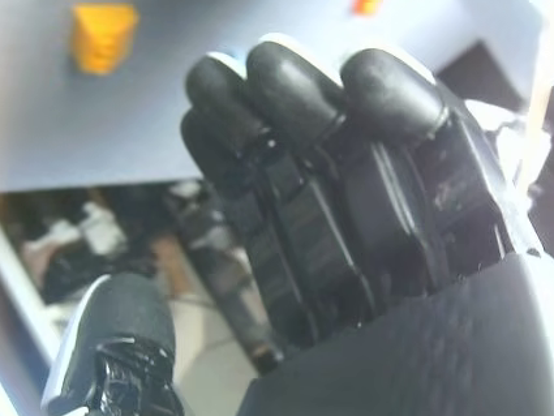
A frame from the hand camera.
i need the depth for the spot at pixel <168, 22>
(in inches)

Approximately 12.1 inches

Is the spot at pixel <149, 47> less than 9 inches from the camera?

No

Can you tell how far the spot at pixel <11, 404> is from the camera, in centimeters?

Approximately 48.5 centimeters

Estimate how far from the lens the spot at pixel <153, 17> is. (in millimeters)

Approximately 295 millimeters

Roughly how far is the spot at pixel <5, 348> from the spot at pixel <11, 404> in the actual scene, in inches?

Approximately 2.5 inches

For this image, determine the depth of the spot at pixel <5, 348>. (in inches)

Approximately 20.2 inches

